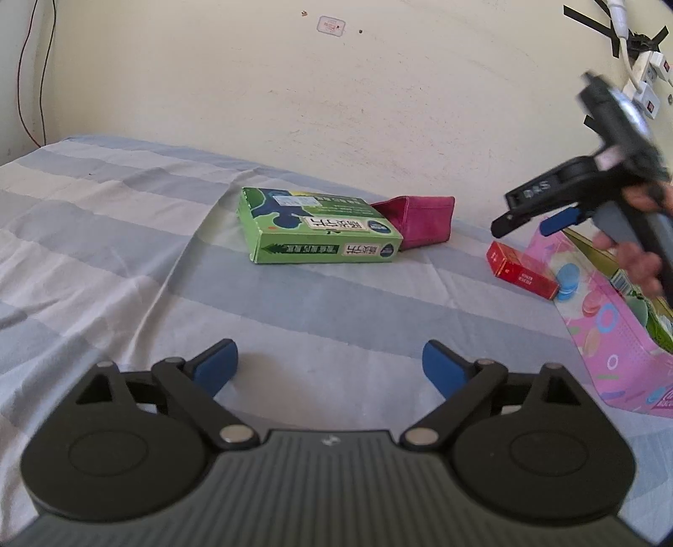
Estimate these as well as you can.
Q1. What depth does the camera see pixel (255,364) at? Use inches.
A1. 6.0

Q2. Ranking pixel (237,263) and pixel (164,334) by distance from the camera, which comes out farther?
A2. pixel (237,263)

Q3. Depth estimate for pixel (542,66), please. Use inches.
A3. 11.8

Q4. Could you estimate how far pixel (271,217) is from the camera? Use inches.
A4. 8.8

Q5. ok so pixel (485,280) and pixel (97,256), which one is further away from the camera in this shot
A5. pixel (485,280)

